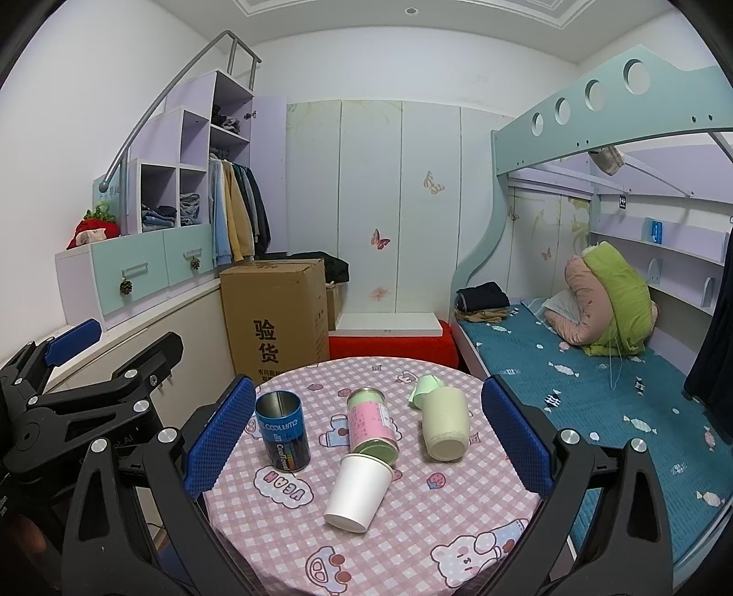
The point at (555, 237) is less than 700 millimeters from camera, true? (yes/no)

No

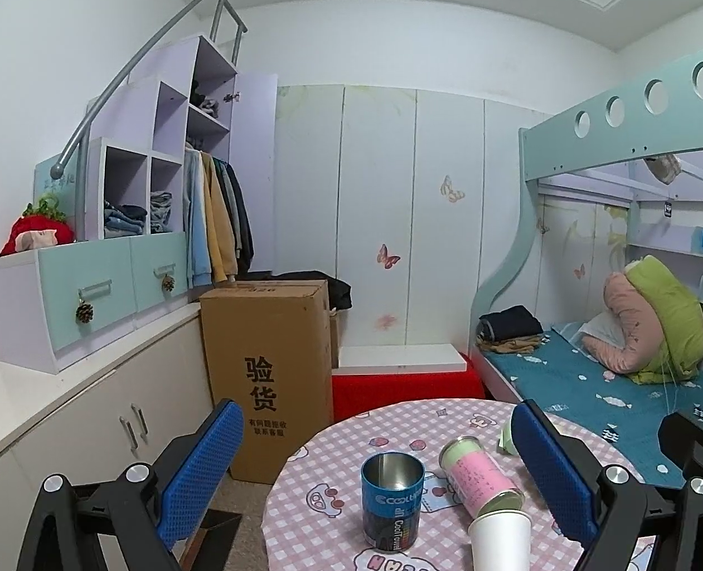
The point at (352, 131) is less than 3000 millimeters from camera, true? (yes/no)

Yes

